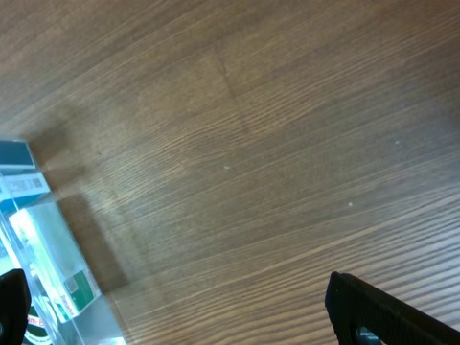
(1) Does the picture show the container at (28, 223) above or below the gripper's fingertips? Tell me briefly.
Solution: In the picture, the container at (28, 223) is above the gripper's fingertips.
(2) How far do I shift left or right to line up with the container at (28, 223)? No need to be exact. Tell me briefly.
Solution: Around 16 cm to the left.
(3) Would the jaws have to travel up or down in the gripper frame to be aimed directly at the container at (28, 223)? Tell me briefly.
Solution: Go down.
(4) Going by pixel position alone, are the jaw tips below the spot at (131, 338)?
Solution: No.
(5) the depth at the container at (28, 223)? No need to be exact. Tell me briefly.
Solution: Estimated at 31 cm.
